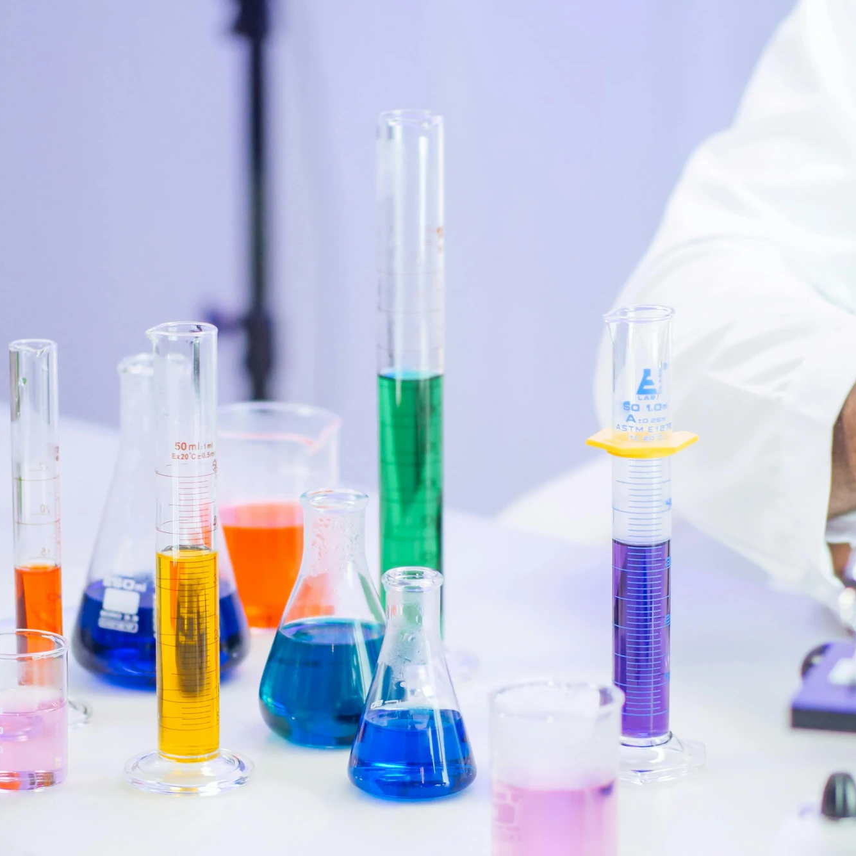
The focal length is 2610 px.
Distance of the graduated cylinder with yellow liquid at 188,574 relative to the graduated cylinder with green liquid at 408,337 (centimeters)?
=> 15.5 cm
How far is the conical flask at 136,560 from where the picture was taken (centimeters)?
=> About 109.7 cm.
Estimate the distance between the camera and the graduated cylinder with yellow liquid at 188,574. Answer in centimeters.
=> About 99.5 cm from the camera.
